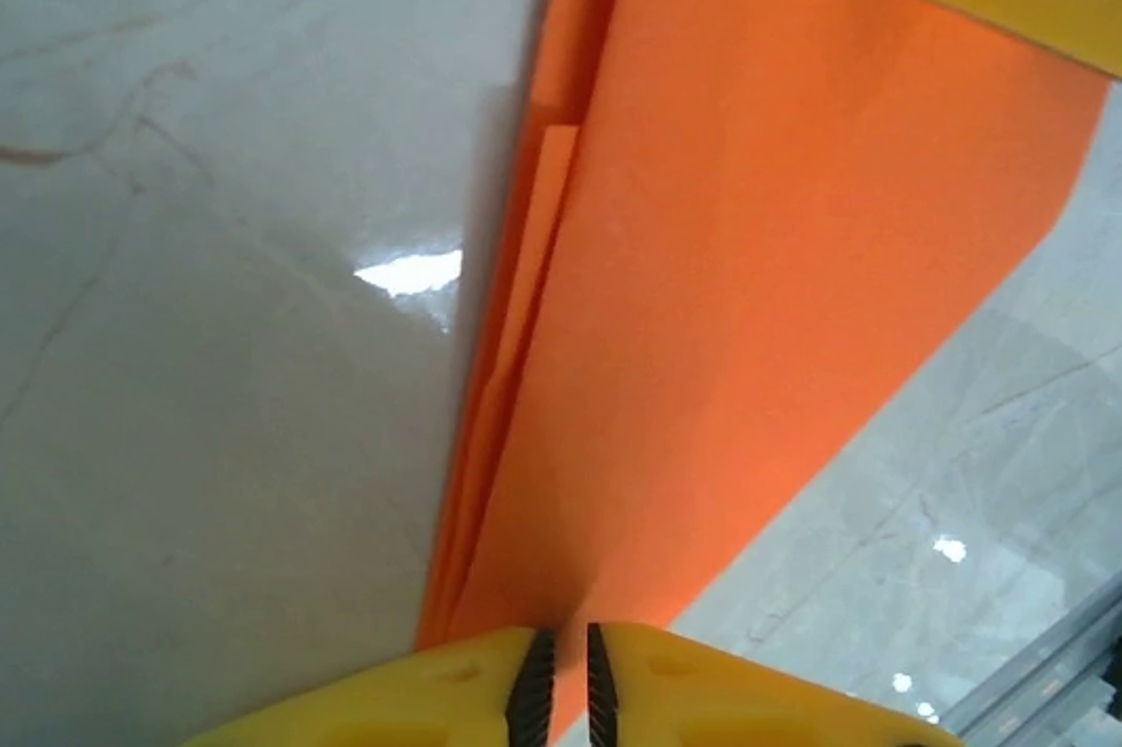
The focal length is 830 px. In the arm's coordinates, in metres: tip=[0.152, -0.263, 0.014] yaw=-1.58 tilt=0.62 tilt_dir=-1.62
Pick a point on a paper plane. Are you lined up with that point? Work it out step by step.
Paper plane: pixel (775, 221)
Spot straight below the gripper: (554, 657)
Gap right in the image ≈ 0.028 m
Gap up in the image ≈ 0.046 m
Image right, in the arm's axes = (cos(yaw), sin(yaw)) = (cos(-1.58), sin(-1.58)) = (-0.009, -1.000)
Image up, in the arm's axes = (-sin(yaw), cos(yaw)) = (1.000, -0.009)
Move = gap right · image right + gap up · image up = 0.028 · (-0.009, -1.000) + 0.046 · (1.000, -0.009) = (0.046, -0.028) m
Target = tip + move = (0.152, -0.263) + (0.046, -0.028) = (0.198, -0.291) m
Length of the move = √(0.046² + (-0.028)²) = 0.054 m
Lined up (within 0.02 m)? 0.054 ≥ 0.02, so no
